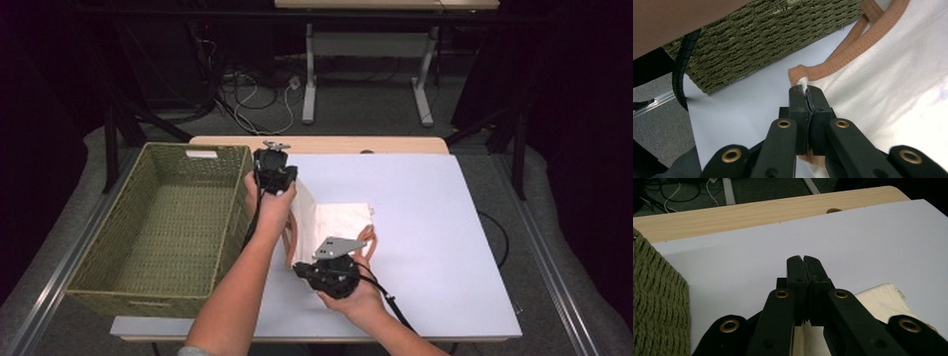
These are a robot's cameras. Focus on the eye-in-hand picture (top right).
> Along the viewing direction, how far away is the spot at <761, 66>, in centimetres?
The camera is separated from the spot at <761, 66> by 24.1 centimetres.
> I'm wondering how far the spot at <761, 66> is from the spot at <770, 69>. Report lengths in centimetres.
A straight line from the spot at <770, 69> to the spot at <761, 66> would be 1.4 centimetres long.
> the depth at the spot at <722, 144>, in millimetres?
The estimated depth of the spot at <722, 144> from the camera is 178 millimetres.
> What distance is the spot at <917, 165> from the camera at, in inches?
Along the camera's viewing axis, the spot at <917, 165> is 2.0 inches out.
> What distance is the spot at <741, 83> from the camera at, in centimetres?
The spot at <741, 83> sits 23.3 centimetres from the camera.
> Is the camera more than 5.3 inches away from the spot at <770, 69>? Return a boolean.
true
